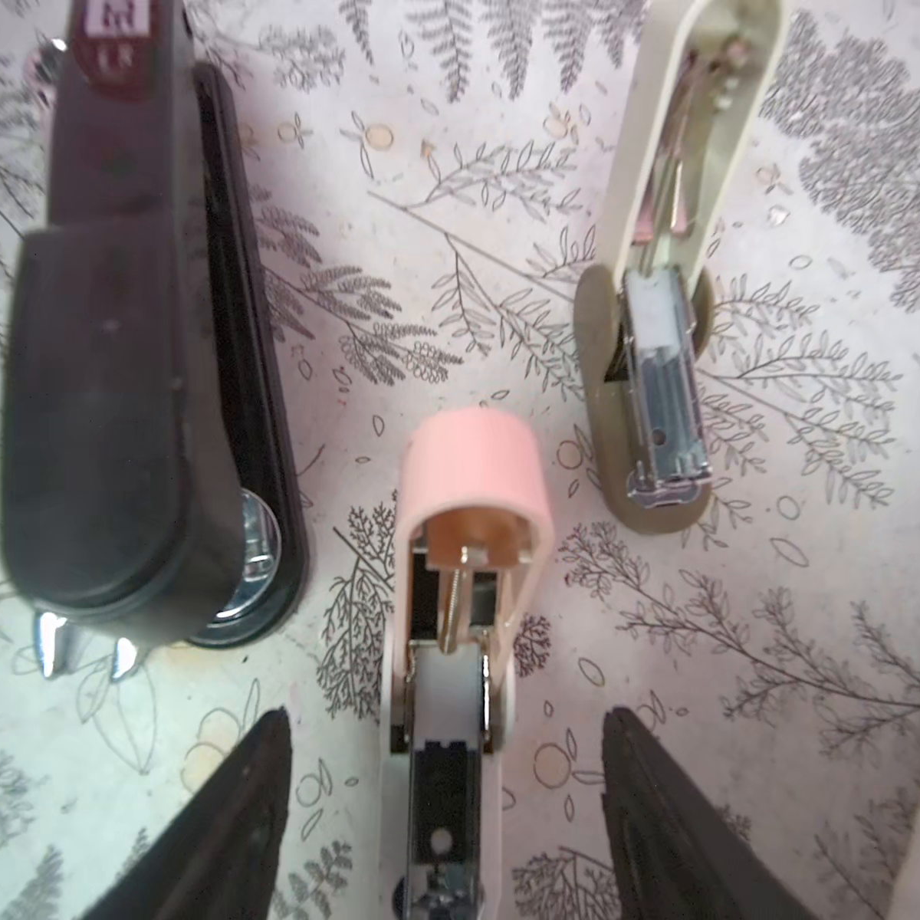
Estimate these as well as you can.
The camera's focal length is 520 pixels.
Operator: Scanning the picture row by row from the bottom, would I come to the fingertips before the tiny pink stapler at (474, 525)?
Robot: yes
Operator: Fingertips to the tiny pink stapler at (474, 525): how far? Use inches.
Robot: 1.9 inches
